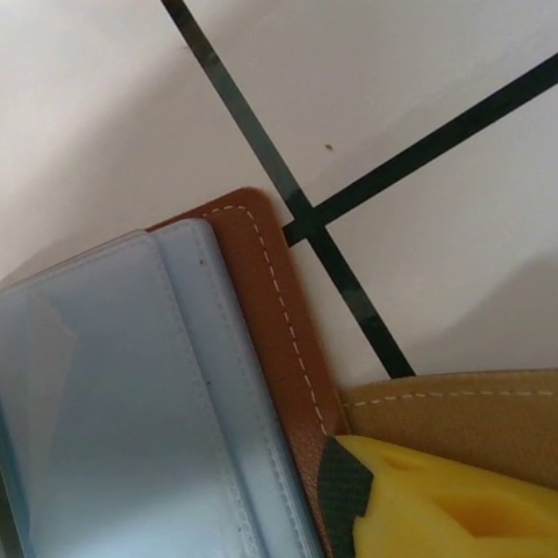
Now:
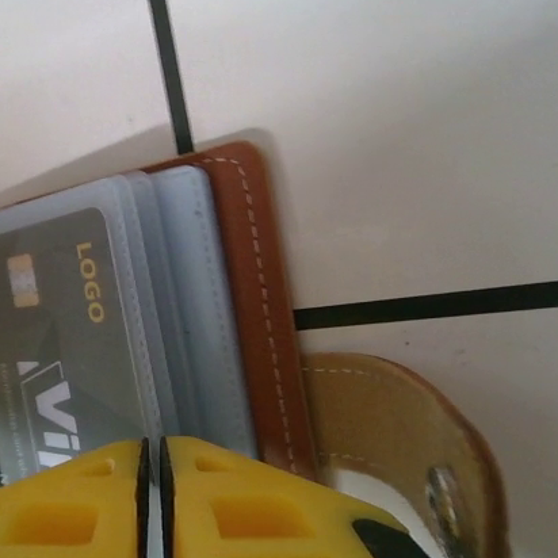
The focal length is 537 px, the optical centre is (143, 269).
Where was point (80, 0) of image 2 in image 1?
out of view
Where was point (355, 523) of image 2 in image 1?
on the gripper
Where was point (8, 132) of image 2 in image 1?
out of view
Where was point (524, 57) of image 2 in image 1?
[72, 196]
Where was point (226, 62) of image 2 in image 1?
out of view
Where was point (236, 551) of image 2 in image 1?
on the gripper
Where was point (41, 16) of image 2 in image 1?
out of view
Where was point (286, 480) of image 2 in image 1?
on the gripper
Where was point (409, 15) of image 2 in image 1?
[18, 189]
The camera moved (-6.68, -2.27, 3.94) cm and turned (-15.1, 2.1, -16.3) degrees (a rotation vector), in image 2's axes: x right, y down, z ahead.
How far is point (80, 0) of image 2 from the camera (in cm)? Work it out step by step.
Same point in image 1: out of view, so can't triangulate
Depth by eye ≈ 11.5 cm
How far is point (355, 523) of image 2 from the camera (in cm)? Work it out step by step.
Same point in image 1: it moves with the camera, so can't triangulate
Depth by eye ≈ 6.2 cm
